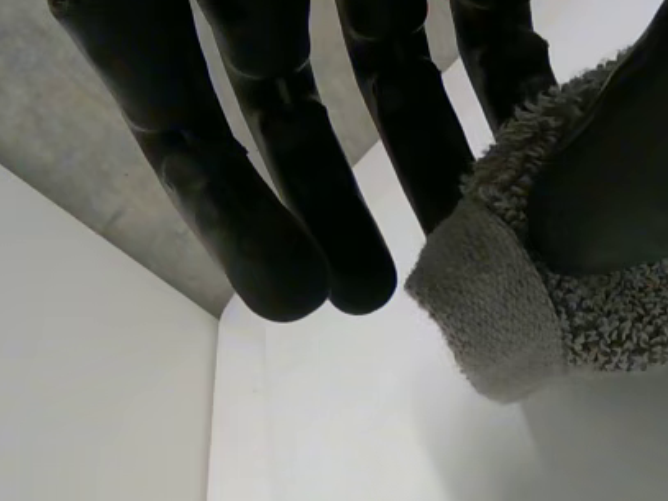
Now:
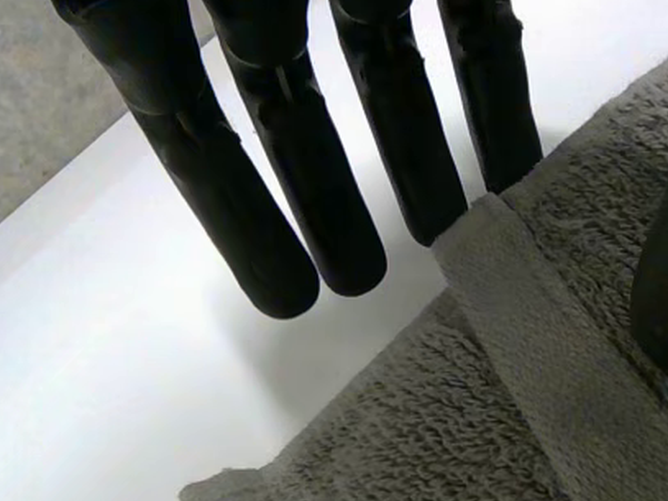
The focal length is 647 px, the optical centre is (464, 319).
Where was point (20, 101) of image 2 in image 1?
[341, 109]
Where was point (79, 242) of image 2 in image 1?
[394, 208]
